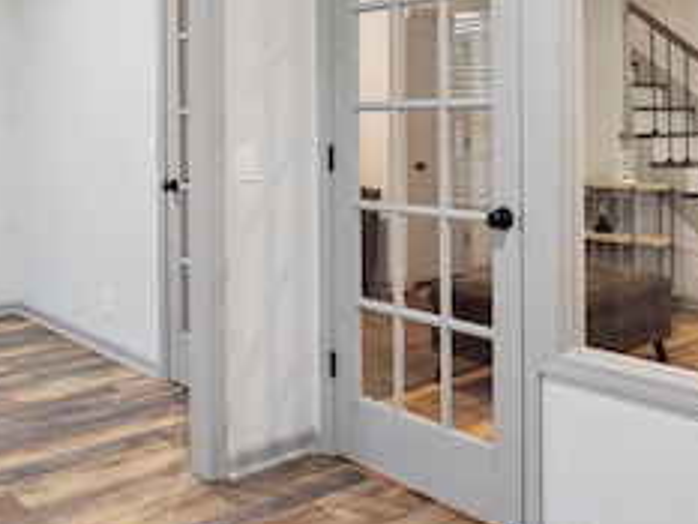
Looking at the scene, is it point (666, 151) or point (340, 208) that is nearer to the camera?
point (340, 208)

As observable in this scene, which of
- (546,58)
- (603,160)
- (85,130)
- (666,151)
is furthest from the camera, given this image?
(85,130)

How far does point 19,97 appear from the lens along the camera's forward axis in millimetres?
5502

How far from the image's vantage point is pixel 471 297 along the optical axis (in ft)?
9.08

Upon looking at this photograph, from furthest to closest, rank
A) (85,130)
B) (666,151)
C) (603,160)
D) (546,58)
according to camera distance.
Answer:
(85,130), (666,151), (603,160), (546,58)

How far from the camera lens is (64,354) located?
4769mm

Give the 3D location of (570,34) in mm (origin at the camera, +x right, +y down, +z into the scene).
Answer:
(634, -665, 2359)

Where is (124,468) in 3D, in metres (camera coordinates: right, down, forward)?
(-0.86, 0.76, 3.24)

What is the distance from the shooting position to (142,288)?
4.42m

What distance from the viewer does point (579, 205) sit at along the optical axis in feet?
8.15

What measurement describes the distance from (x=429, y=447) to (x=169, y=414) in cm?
139

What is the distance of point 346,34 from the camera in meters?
3.02

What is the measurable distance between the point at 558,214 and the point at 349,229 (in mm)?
925

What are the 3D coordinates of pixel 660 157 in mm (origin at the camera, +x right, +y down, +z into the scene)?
(1491, -527, 4045)

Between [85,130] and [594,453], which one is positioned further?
[85,130]

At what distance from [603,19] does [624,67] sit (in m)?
0.59

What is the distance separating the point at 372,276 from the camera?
10.3ft

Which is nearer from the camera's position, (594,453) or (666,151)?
(594,453)

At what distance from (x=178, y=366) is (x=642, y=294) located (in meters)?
2.29

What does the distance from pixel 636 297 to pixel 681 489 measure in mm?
833

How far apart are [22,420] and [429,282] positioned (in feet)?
6.58

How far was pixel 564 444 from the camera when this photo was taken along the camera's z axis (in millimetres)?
2552

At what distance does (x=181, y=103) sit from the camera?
401cm
